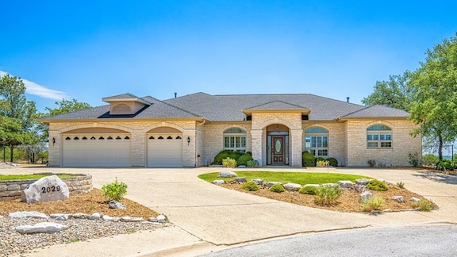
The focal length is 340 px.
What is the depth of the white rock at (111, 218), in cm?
778.9
